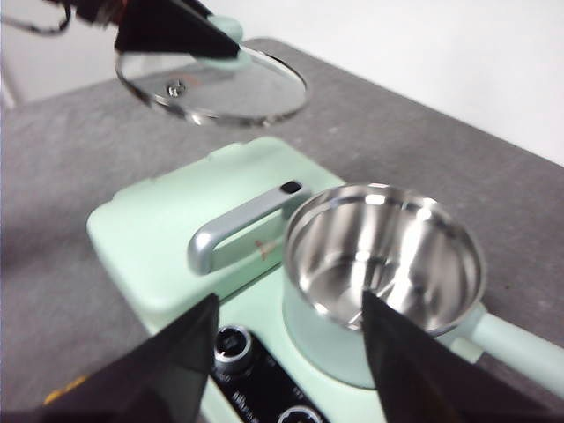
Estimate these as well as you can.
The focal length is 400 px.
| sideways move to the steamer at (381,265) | right 8.8 centimetres |
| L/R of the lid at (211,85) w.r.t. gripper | left |
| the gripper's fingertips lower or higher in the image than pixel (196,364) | higher |
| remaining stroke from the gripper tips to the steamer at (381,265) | 23.3 centimetres |
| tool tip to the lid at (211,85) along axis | 20.2 centimetres |
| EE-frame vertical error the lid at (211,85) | up 5.2 centimetres |
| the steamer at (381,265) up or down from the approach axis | down |
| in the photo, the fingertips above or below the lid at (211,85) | below |
